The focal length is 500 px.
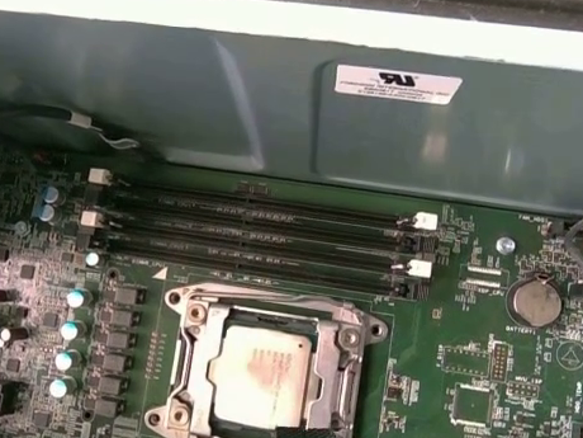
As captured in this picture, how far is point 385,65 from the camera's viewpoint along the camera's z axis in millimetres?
119

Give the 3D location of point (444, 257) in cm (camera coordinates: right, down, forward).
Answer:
(6.9, 1.8, 23.1)

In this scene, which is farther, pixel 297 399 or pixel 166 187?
pixel 166 187

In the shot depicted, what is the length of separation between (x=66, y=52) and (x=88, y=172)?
111 millimetres

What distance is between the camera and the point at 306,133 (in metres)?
0.177

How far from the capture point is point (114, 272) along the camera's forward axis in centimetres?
23.5

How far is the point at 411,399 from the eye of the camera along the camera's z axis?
22.2cm

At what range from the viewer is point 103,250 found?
230 mm

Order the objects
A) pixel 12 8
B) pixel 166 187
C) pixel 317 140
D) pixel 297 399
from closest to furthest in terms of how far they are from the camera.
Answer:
pixel 12 8, pixel 317 140, pixel 297 399, pixel 166 187

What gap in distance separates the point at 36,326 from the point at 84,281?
0.104ft

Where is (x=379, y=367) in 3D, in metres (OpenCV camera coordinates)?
(0.039, 0.067, 0.224)

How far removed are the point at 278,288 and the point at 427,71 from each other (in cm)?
13.4

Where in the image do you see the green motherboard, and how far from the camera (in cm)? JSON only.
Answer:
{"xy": [483, 357], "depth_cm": 22.4}

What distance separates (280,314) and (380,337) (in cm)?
4.6

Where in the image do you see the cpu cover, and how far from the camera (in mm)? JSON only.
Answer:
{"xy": [349, 349], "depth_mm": 220}

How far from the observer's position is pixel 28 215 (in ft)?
0.790

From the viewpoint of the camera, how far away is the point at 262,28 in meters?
0.091

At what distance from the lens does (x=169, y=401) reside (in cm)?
22.0
